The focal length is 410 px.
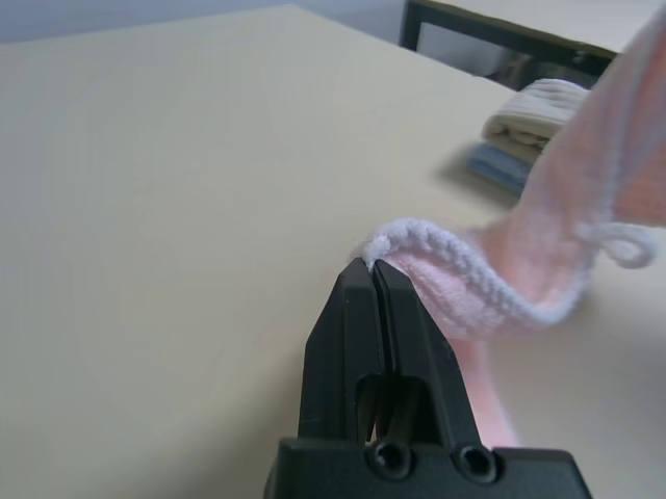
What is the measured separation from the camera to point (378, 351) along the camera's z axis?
8.9 centimetres

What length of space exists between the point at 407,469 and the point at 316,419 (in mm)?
22

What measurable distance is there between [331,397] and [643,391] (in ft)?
0.983

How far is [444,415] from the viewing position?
7.6 cm

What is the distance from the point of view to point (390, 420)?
0.301 feet

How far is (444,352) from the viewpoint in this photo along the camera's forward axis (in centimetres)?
9.1

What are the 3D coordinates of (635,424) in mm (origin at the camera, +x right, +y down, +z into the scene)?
(195, 112, 263)

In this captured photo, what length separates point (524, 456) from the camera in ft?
0.209

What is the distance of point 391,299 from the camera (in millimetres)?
105

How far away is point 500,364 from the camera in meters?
0.291

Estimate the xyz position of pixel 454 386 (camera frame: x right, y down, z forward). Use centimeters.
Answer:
(2.5, 2.7, 8.3)

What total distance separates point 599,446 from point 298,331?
20.6 cm

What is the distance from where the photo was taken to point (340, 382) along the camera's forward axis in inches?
3.25

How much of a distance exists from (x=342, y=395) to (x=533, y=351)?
0.876 feet

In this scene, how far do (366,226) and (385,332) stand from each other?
0.297 meters

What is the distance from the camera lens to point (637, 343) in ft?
1.011

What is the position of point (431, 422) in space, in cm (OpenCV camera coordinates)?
(1.8, 3.2, 7.7)
